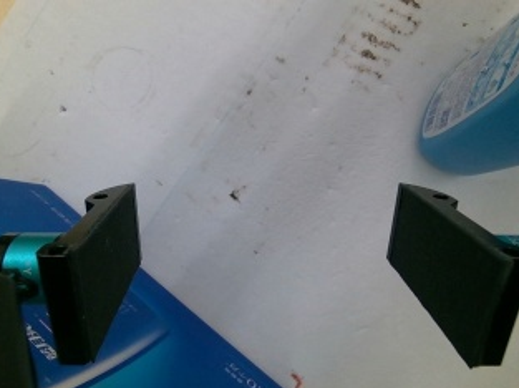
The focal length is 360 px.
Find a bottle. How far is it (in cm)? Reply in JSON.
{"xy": [506, 110], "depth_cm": 14.6}
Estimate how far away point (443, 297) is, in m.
0.08
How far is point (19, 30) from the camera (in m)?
0.30
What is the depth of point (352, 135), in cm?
24.9
